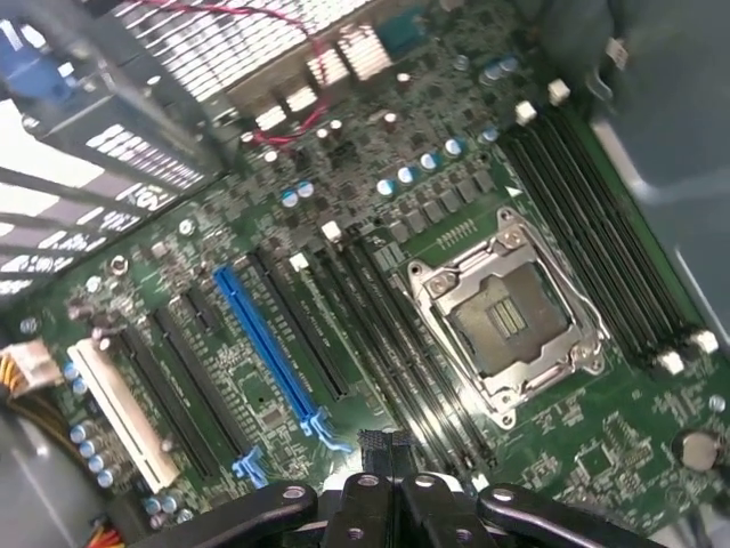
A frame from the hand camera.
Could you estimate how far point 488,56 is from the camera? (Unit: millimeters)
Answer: approximately 244 millimeters
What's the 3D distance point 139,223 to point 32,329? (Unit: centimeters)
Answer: approximately 8.4 centimeters
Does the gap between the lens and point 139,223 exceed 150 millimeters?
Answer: yes
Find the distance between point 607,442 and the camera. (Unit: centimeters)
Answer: approximately 24.5 centimeters
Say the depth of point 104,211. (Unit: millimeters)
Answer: approximately 204 millimeters
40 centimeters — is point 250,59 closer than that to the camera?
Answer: yes
